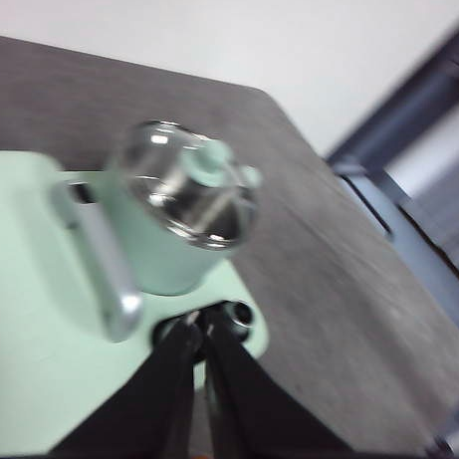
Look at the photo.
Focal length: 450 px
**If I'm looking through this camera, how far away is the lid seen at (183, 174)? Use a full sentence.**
From the viewpoint of this photo, the lid seen at (183, 174) is 42.0 centimetres away.

